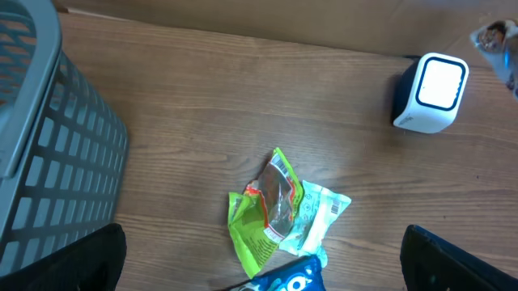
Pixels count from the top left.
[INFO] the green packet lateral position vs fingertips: right 0.5 centimeters
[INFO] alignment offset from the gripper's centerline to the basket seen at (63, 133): left 20.3 centimeters / down 3.4 centimeters
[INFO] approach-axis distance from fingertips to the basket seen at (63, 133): 17.6 centimeters
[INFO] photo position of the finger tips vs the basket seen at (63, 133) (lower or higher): lower
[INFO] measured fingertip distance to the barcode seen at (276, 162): 33.7 centimeters
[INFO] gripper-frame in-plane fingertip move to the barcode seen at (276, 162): right 2.6 centimeters / down 14.0 centimeters
